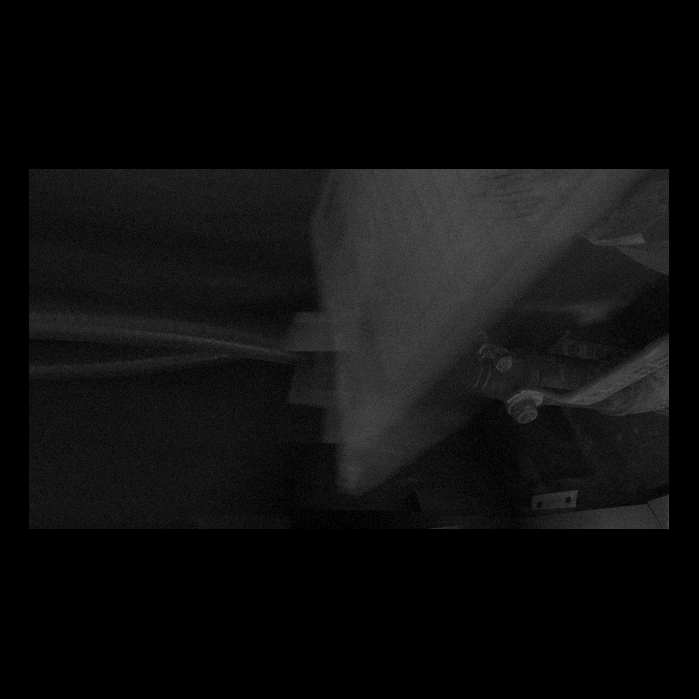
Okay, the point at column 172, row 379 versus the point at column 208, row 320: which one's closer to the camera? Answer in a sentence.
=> The point at column 208, row 320 is closer to the camera.
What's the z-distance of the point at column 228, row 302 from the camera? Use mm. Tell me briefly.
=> 260 mm from the camera.
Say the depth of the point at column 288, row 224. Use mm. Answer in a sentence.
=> It's 227 mm away.
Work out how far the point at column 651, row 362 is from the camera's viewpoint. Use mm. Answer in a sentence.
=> I'd say 158 mm.
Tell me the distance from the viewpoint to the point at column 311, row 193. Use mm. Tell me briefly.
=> 211 mm, roughly.
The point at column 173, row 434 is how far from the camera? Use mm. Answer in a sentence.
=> It's 219 mm away.
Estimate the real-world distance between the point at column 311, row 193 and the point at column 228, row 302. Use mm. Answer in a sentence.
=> I get 97 mm.
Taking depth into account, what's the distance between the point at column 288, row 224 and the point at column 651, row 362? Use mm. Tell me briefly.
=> approx 194 mm
